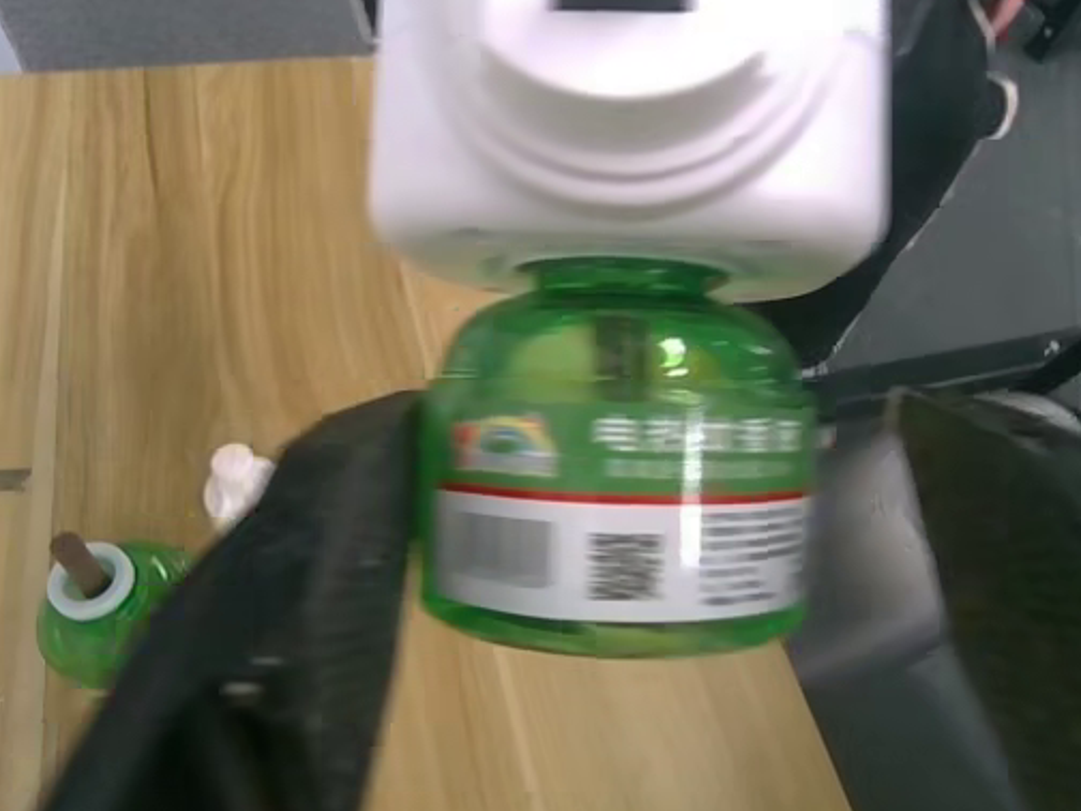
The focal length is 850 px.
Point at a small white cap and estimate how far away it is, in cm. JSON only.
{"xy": [232, 475], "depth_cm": 26.2}
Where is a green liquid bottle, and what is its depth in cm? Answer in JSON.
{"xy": [618, 494], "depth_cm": 7.5}
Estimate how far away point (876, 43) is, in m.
0.073
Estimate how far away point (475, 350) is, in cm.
8.0
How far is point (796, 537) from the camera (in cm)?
8.8
